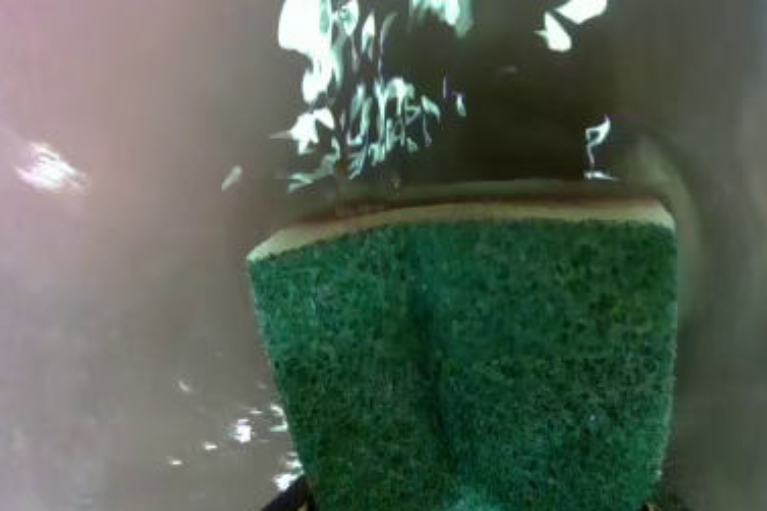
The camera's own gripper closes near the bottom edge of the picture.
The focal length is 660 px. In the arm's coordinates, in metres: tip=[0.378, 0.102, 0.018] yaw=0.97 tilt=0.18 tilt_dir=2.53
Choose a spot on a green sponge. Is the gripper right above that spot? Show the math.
Green sponge: at (466, 318)
Where the gripper would land: (475, 508)
Gap right in the picture ≈ -0.002 m
Gap up in the picture ≈ 0.031 m
Picture right, in the arm's axes = (cos(yaw), sin(yaw)) = (cos(0.97), sin(0.97)) = (0.565, 0.825)
Picture up, in the arm's axes = (-sin(yaw), cos(yaw)) = (-0.825, 0.565)
Move = gap right × picture right + gap up × picture up = -0.002 × (0.565, 0.825) + 0.031 × (-0.825, 0.565) = (-0.027, 0.016) m
Goal = tip + move = (0.378, 0.102) + (-0.027, 0.016) = (0.351, 0.118) m
Distance to move = √((-0.027)² + 0.016²) = 0.031 m
Lined up (within 0.02 m)? 0.031 ≥ 0.02, so no
